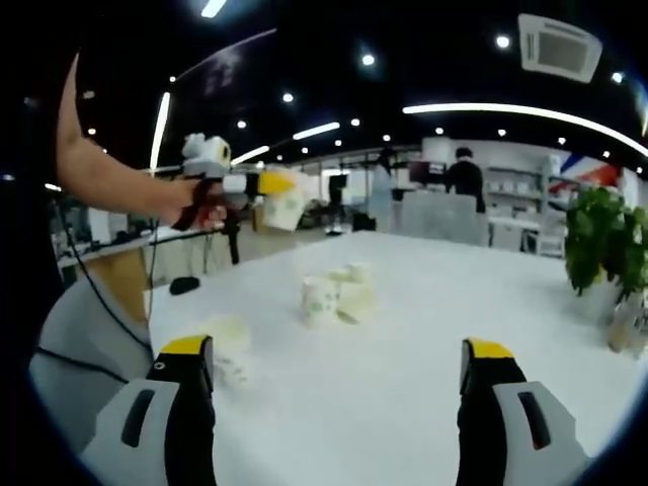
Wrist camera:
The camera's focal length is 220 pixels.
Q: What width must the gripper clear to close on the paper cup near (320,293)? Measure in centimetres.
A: Approx. 6.2 cm
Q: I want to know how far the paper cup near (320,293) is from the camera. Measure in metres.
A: Approx. 0.349 m
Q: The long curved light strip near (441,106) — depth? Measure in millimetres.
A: Approx. 2687 mm
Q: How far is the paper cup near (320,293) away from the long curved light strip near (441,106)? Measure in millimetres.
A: Approx. 3807 mm
